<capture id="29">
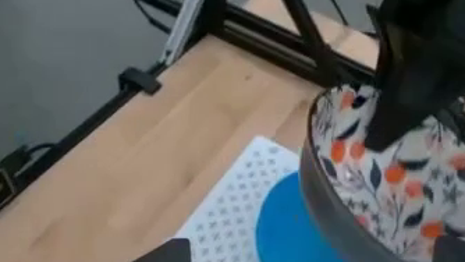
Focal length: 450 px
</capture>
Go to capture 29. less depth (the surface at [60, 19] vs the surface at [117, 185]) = surface at [117, 185]
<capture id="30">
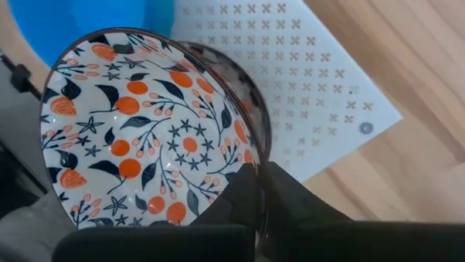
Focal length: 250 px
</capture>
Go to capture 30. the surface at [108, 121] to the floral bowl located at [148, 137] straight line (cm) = 2.7
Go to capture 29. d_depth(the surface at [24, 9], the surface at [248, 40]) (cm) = 141.5
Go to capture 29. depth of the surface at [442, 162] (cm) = 25.8
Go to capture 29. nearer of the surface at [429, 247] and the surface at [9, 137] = surface at [429, 247]
